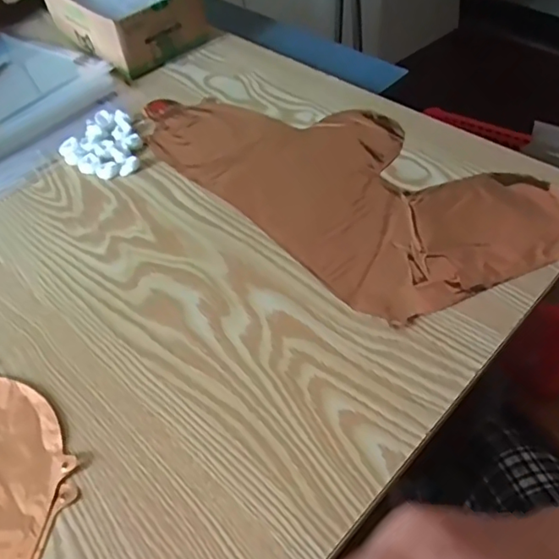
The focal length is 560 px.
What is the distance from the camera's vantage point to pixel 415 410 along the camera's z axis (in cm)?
36.7

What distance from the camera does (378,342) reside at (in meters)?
0.40

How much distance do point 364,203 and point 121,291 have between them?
225 millimetres

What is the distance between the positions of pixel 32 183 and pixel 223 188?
0.647 feet

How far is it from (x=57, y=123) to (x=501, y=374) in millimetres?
613

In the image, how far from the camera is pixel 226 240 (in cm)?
49.0

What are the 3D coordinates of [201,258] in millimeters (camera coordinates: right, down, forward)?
(-66, -18, 478)

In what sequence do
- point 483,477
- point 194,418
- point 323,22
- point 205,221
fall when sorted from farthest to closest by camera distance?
point 323,22 → point 483,477 → point 205,221 → point 194,418

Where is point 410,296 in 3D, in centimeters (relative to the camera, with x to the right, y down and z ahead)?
(9.9, 1.3, 42.3)

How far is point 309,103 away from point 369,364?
0.34 metres

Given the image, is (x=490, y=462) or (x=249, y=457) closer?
(x=249, y=457)

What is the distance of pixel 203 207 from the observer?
0.52 meters

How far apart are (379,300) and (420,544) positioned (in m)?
0.24

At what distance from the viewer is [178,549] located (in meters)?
0.33

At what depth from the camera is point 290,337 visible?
41.6cm

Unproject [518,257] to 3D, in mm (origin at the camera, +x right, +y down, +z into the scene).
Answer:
(190, -17, 440)

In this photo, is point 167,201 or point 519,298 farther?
point 167,201

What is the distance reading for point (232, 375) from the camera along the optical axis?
39.7 centimetres

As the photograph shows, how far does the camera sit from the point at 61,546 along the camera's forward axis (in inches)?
13.15

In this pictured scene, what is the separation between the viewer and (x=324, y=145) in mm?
564

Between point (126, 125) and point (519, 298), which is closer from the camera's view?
point (519, 298)

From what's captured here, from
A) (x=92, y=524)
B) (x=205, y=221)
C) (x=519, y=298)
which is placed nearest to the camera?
(x=92, y=524)

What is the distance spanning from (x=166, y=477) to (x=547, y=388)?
0.53 meters
